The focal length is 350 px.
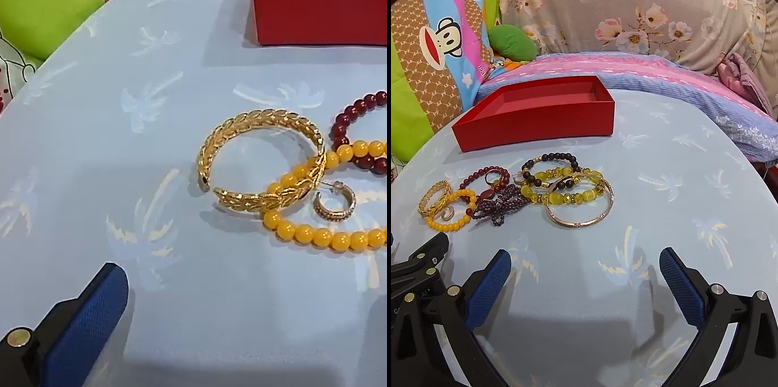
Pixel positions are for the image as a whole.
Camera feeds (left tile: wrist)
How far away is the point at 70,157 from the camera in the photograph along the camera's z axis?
19.1 centimetres

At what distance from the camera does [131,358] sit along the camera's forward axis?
0.120m

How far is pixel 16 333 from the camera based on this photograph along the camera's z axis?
78 millimetres

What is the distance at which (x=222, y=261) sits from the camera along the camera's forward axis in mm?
136

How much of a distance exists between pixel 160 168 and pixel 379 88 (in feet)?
0.429

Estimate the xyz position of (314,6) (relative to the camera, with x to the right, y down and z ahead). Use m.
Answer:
(0.071, -0.116, 0.182)

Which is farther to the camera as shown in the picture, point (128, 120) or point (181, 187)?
point (128, 120)

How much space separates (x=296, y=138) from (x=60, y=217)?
0.125m

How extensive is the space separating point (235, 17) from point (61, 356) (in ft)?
0.857

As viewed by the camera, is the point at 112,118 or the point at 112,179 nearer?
the point at 112,179

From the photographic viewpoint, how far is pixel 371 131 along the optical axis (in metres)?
0.156

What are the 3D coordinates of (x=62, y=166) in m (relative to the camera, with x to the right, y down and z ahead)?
(-0.076, -0.014, 0.189)

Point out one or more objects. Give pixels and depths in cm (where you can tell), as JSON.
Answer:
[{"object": "pale blue palm-print tablecloth", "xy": [48, 191], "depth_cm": 18.0}, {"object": "gold leaf-pattern cuff", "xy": [256, 156], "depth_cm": 16.3}, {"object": "yellow bead bracelet", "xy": [348, 235]}, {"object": "dark red bead bracelet", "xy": [376, 134]}, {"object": "small gold hoop earring", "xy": [334, 201]}]

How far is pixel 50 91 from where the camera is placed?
24.0 cm

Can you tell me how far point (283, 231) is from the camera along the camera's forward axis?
133 mm

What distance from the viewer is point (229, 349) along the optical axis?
114 mm

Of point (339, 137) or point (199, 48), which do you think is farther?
point (199, 48)
